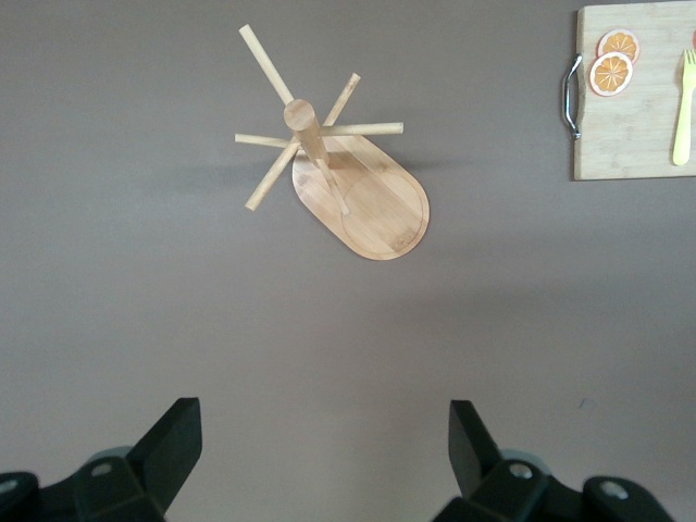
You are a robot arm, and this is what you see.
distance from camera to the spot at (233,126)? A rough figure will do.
0.61 metres
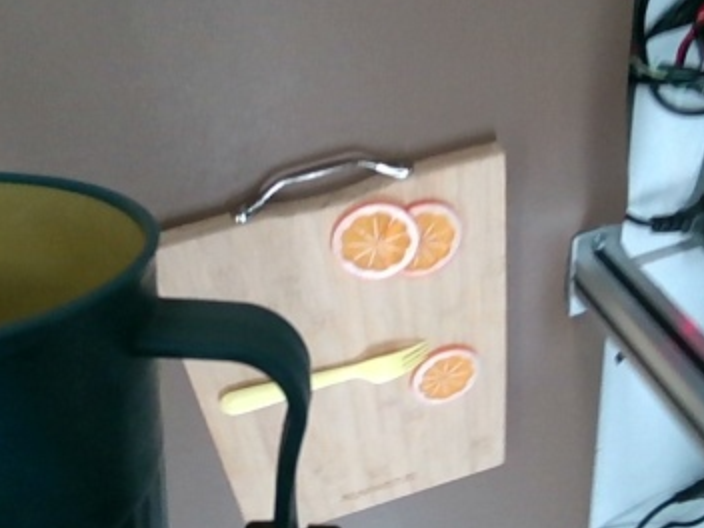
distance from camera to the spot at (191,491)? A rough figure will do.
0.63 metres
